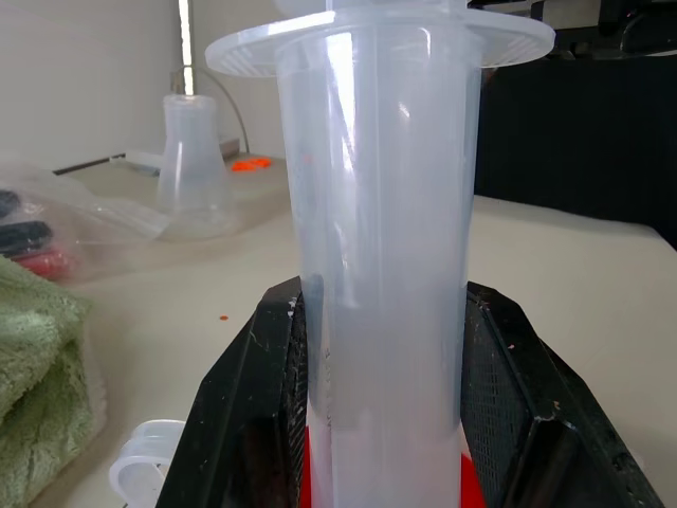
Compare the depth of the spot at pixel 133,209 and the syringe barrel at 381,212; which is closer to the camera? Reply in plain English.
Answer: Checking the spot at pixel 133,209 against the syringe barrel at 381,212, the one with less depth is the syringe barrel at 381,212.
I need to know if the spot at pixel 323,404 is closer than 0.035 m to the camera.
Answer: No
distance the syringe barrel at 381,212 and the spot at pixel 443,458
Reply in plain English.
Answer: distance from the syringe barrel at 381,212 to the spot at pixel 443,458 is roughly 5.6 cm
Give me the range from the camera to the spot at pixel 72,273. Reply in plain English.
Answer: The spot at pixel 72,273 lies at roughly 33.5 cm from the camera.
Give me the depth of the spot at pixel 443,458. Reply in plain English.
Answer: The distance from the camera to the spot at pixel 443,458 is 9.0 cm.
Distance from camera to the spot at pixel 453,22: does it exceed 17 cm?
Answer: No
